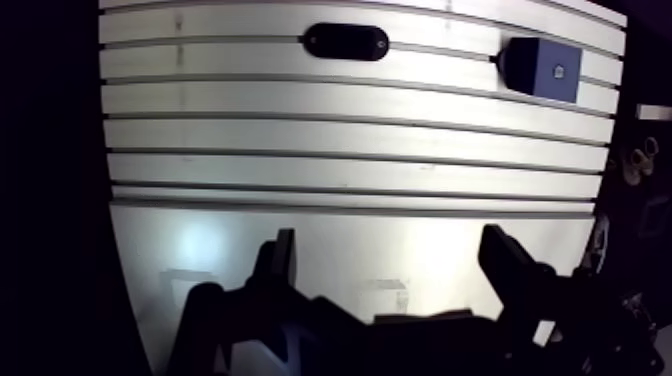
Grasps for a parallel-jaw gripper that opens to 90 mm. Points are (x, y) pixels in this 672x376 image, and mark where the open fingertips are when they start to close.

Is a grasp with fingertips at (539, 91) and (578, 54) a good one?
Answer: No

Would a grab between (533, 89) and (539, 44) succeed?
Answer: No

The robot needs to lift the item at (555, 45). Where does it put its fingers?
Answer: [[536, 101], [543, 35]]

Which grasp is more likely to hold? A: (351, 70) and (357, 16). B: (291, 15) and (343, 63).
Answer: A

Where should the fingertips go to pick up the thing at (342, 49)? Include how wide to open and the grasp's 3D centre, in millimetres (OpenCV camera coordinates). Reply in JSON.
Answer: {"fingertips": [[344, 68], [348, 16]], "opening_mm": 67, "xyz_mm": [31, -184, 448]}

